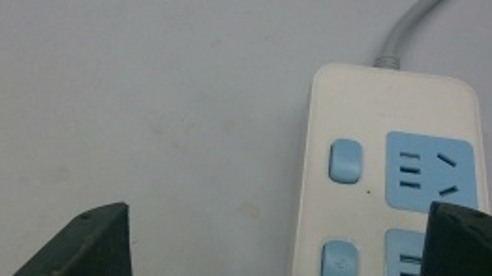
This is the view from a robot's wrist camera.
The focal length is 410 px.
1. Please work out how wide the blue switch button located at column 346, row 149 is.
12 millimeters.
